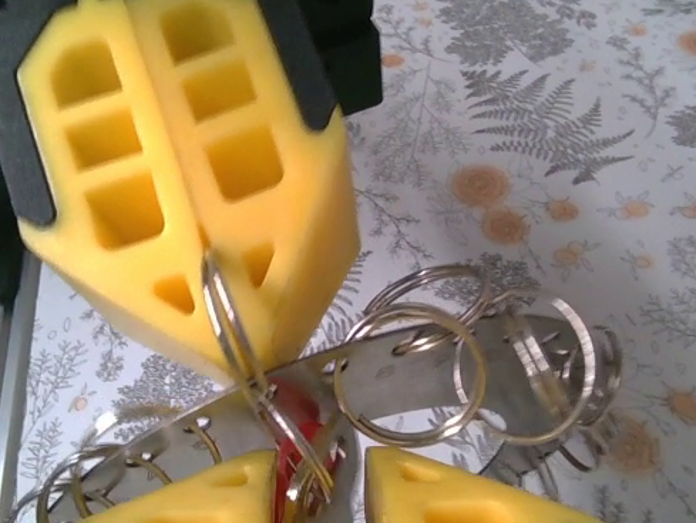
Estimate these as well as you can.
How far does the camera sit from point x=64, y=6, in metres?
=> about 0.09 m
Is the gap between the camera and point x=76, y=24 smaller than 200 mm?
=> yes
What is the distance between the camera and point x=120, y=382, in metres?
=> about 0.33 m
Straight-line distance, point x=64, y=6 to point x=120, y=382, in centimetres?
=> about 28 cm
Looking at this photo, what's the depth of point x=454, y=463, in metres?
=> about 0.28 m
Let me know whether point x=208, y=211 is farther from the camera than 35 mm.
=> yes
